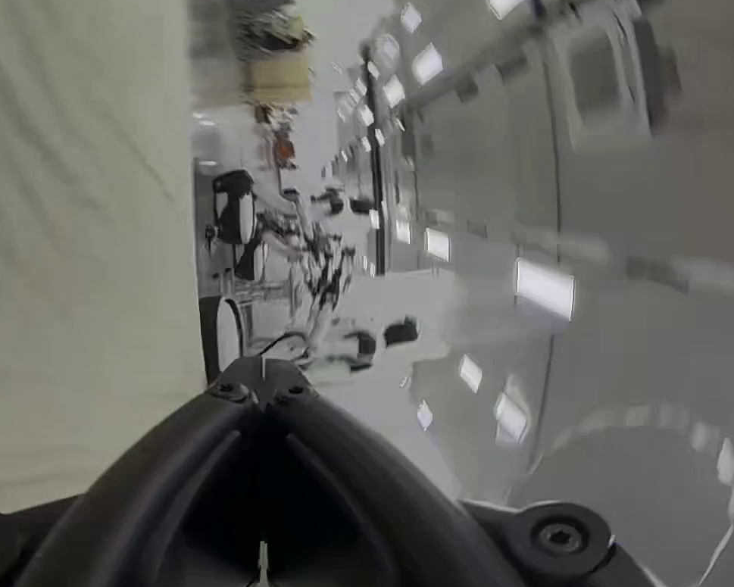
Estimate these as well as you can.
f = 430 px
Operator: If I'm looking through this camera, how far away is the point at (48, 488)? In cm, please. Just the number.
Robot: 33.3
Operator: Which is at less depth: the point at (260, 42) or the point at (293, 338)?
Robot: point at (293, 338)
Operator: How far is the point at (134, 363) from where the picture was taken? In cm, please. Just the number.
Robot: 61.3
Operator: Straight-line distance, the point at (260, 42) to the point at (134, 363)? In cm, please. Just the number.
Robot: 743.1
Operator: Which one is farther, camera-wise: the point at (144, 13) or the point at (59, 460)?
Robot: point at (144, 13)
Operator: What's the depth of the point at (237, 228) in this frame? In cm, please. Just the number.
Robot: 381.6
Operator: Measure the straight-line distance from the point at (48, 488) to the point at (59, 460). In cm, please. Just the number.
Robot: 3.6
